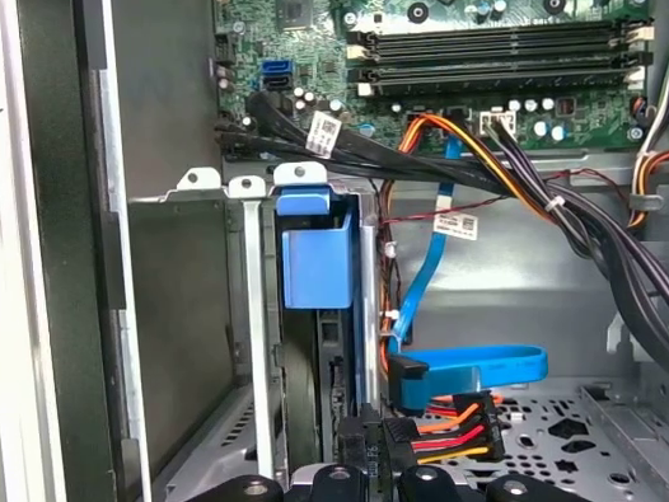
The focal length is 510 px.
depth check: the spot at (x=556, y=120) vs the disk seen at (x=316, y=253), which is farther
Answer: the spot at (x=556, y=120)
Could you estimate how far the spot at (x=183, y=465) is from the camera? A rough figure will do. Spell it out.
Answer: nine inches
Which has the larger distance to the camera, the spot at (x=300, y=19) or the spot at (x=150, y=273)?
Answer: the spot at (x=300, y=19)
